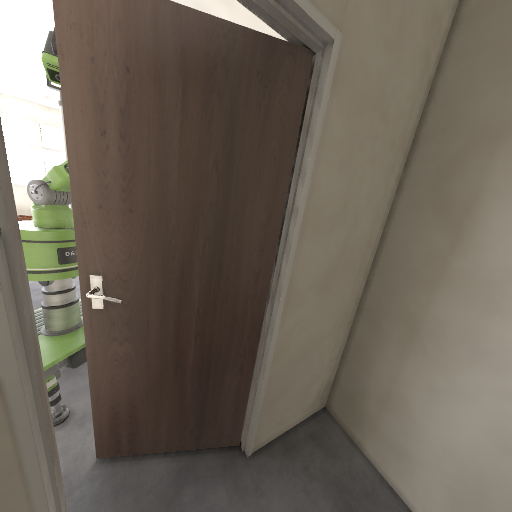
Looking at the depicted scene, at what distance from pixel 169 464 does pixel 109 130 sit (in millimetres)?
1626

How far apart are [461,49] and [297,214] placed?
3.589 ft

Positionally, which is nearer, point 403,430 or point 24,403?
point 24,403

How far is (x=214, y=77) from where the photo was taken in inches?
24.41

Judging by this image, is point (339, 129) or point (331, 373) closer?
point (339, 129)

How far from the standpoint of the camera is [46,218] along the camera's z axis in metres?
0.936

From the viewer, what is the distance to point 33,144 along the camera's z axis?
427.6 centimetres

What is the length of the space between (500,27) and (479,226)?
2.627 ft

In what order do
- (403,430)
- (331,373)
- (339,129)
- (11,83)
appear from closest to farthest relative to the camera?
1. (339,129)
2. (403,430)
3. (331,373)
4. (11,83)

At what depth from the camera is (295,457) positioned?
3.726 feet

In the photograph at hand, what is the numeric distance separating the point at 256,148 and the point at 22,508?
136.6cm

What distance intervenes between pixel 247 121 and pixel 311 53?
31.5 centimetres

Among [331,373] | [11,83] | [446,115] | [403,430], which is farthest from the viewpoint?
[11,83]

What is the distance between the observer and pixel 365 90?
2.391 ft

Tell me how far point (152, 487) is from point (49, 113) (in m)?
7.009

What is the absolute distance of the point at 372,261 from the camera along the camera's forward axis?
3.811ft

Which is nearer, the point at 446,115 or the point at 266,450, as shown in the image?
the point at 446,115

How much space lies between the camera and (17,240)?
0.421 m

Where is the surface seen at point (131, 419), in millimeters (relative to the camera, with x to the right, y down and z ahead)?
(-647, 850, 957)

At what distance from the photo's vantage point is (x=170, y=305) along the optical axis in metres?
0.819

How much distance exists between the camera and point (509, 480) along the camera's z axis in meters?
0.728

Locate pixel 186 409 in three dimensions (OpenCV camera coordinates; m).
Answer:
(-0.376, 0.831, 0.997)

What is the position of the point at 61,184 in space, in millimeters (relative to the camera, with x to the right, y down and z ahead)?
(-955, -351, 905)
